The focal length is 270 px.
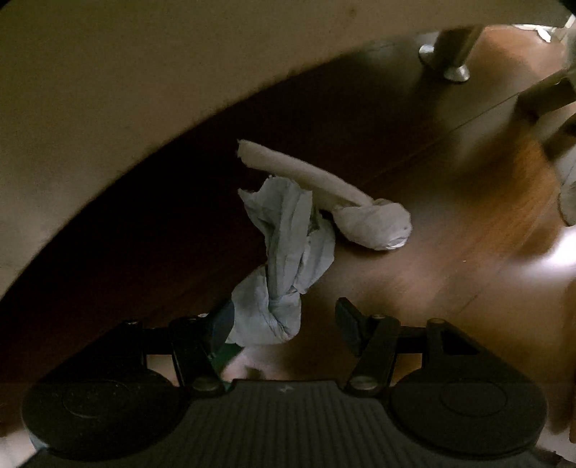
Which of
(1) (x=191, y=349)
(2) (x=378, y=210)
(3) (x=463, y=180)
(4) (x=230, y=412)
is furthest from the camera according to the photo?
(3) (x=463, y=180)

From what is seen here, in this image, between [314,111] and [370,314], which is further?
[314,111]

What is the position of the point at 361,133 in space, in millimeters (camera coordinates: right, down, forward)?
(71, -101, 233)

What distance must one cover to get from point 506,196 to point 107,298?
41.6cm

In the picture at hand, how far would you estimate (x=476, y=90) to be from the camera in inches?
9.69

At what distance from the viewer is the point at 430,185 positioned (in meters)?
0.22

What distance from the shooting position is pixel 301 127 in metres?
0.24

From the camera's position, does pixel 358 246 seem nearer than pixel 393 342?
No

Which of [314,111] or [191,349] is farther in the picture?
[314,111]

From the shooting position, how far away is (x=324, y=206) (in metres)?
0.21

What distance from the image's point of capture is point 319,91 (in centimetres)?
24.6

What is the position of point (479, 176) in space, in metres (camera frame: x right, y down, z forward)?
(0.199, -0.066, 0.219)

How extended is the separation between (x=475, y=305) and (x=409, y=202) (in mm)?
112

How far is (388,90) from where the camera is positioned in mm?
245

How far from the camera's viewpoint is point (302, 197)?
149mm

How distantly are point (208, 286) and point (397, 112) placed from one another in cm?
24.7

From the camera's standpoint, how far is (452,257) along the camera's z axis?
8.04 inches

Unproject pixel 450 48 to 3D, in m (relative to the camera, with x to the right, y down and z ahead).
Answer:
(0.206, -0.242, 0.225)

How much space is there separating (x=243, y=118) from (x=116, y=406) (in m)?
0.25

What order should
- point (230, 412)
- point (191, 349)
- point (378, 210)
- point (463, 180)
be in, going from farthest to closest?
point (463, 180)
point (378, 210)
point (191, 349)
point (230, 412)

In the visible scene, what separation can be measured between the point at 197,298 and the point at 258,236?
71mm

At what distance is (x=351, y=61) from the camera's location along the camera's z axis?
25.7 centimetres

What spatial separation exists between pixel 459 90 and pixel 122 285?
0.43m
